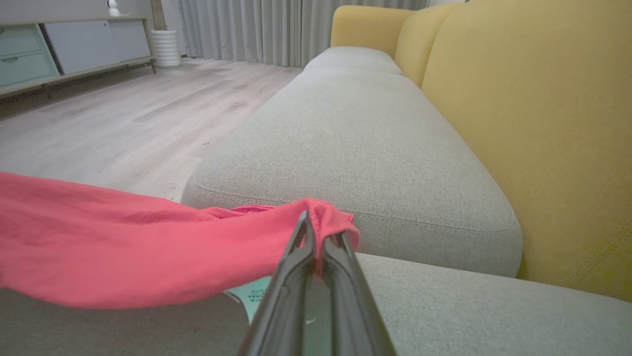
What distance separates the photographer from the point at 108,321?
15.6cm

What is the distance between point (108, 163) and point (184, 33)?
10.190 ft

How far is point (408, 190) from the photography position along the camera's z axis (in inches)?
14.18

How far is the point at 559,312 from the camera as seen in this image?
206 mm

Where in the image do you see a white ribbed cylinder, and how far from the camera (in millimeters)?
(166,48), 2585 millimeters

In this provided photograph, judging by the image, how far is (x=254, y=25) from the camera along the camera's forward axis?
9.874 ft

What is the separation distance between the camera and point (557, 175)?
13.69 inches

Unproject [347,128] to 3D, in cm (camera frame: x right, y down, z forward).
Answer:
(6.4, -14.0, 49.1)

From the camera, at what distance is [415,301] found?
0.643ft

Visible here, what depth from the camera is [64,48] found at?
1559 millimetres

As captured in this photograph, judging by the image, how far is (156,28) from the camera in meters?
2.576

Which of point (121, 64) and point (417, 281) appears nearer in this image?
point (417, 281)

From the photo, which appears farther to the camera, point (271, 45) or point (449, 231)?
point (271, 45)

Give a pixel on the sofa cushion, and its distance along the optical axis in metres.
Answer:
(469, 306), 0.198 metres

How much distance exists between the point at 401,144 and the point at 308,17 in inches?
124.79

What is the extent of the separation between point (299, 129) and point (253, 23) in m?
3.329

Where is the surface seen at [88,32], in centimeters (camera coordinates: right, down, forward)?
(-169.3, -122.5, 170.1)

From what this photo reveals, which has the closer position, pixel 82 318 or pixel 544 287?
pixel 82 318

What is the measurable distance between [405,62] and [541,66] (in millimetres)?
1282

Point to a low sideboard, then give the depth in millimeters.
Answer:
(63, 49), 1560 millimeters
